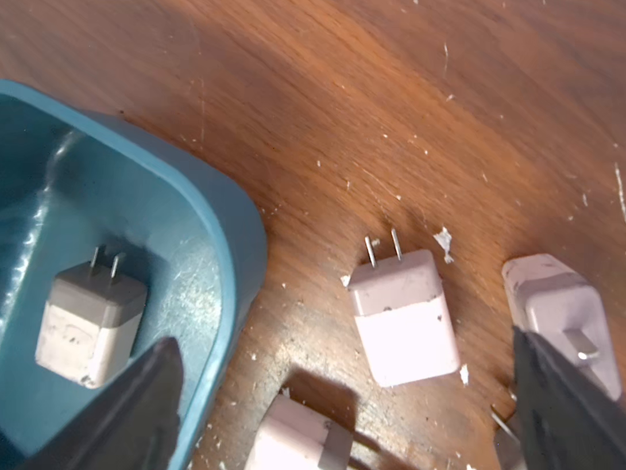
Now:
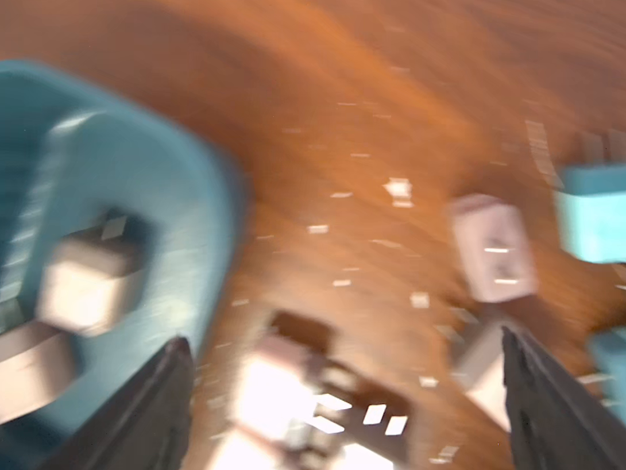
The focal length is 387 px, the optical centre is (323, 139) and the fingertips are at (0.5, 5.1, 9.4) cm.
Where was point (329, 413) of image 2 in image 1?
out of view
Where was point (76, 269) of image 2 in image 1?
[68, 312]
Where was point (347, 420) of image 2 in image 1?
out of view
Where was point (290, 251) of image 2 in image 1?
[312, 303]
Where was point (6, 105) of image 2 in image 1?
out of view
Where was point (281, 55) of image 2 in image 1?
[310, 74]
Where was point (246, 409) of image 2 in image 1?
out of view
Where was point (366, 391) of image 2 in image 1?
out of view
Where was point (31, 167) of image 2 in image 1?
[23, 192]
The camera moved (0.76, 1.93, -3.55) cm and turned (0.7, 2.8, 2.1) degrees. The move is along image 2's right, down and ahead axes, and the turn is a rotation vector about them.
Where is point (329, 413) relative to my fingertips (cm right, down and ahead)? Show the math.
In image 1: out of view, so can't triangulate
Estimated depth ≈ 22.5 cm
Right of the camera ≈ 0.3 cm
Down from the camera ≈ 14.9 cm
From the fingertips = (right, down, depth) − fingertips = (0.3, 14.9, 22.5) − (0.5, 5.1, 9.4) = (-0.2, 9.8, 13.1) cm
Would the fingertips close on that exact spot? no
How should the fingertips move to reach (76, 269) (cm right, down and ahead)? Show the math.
In image 1: (68, 312)
Lens distortion: small
With the camera's turn undone = (68, 312) rotated by (-0.7, -2.8, -2.1) degrees = (45, 334)
Shift in y = 334 − 269 = 65 px
Pixels from centre = 334 − 139 = 195 px
Depth = (focal length × move down − pixels from centre × move ahead) / shift = (387 × 1.93 − 195 × (-3.55)) / 65 = (746.91 − (-692.25)) / 65 = 1439.16 / 65 = 22.1 cm
Right of the camera ≈ -14.2 cm
Down from the camera ≈ 7.0 cm
From the fingertips = (right, down, depth) − fingertips = (-14.2, 7.0, 22.1) − (0.5, 5.1, 9.4) = (-14.7, 1.9, 12.7) cm
Would the fingertips close on that exact spot? no
